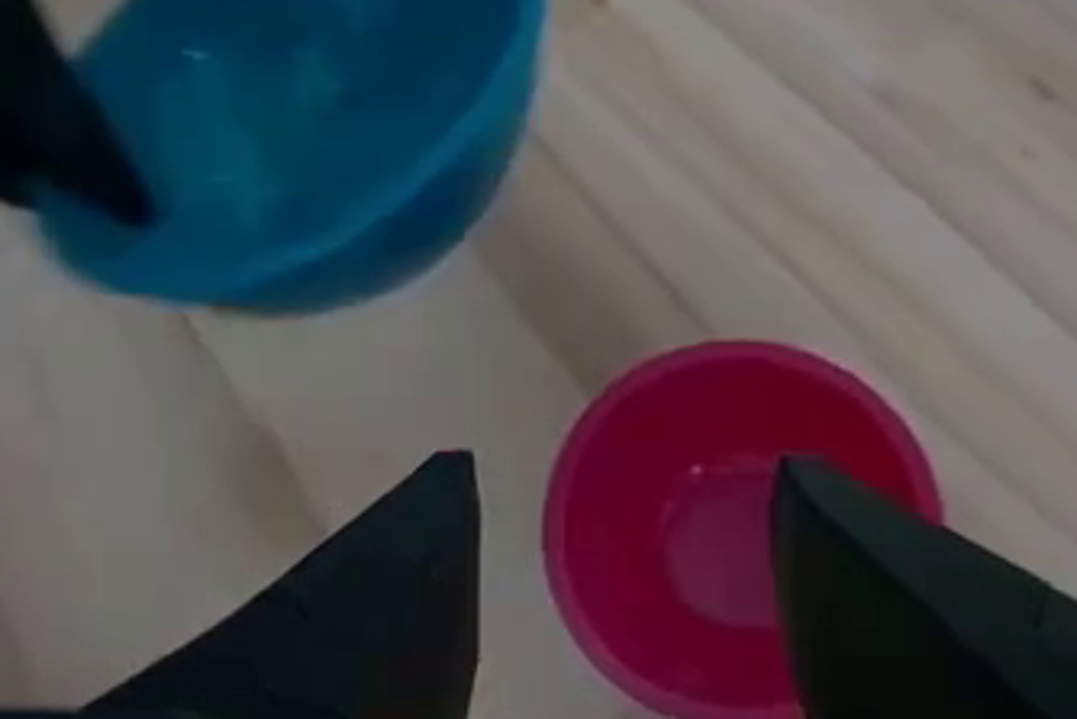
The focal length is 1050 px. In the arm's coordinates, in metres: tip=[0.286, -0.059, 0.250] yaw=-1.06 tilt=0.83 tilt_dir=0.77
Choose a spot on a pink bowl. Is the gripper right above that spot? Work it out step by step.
Pink bowl: at (727, 530)
Spot straight below the gripper: (760, 685)
Gap right in the picture ≈ -0.009 m
Gap up in the picture ≈ 0.052 m
Picture right, in the arm's axes = (cos(yaw), sin(yaw)) = (cos(-1.06), sin(-1.06)) = (0.489, -0.872)
Picture up, in the arm's axes = (-sin(yaw), cos(yaw)) = (0.872, 0.489)
Move = gap right * picture right + gap up * picture up = -0.009 * (0.489, -0.872) + 0.052 * (0.872, 0.489) = (0.041, 0.033) m
New position = tip + move = (0.286, -0.059) + (0.041, 0.033) = (0.327, -0.026) m
Distance to move = sqrt(0.041^2 + 0.033^2) = 0.053 m
Lined up (within 0.02 m)? 0.053 >= 0.02, so no
